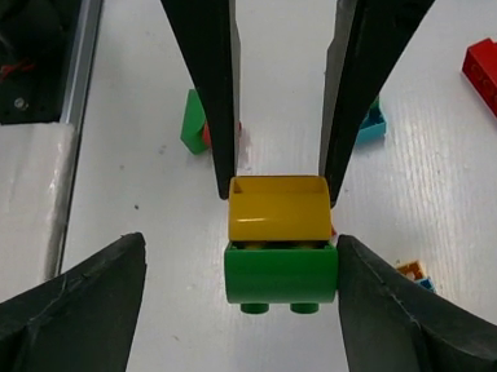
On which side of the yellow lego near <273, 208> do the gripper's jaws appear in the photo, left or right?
left
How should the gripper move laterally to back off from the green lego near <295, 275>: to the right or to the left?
left
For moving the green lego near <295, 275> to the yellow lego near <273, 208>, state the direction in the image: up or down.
up
